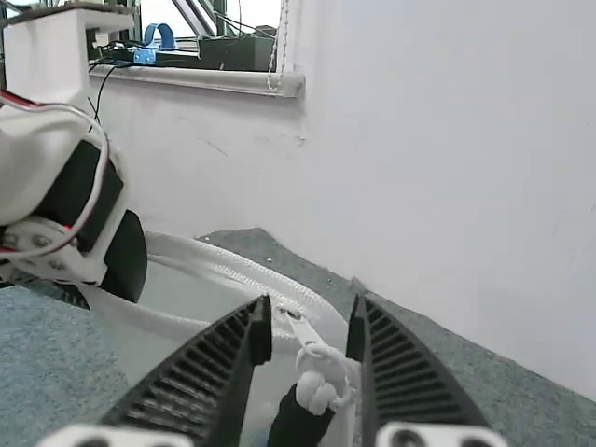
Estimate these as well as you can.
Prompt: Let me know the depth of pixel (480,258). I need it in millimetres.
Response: 449 millimeters.

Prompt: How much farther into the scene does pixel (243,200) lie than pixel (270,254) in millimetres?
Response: 106 millimeters.

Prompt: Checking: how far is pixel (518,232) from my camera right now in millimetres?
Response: 417 millimeters.

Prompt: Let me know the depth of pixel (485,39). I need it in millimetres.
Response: 412 millimeters.

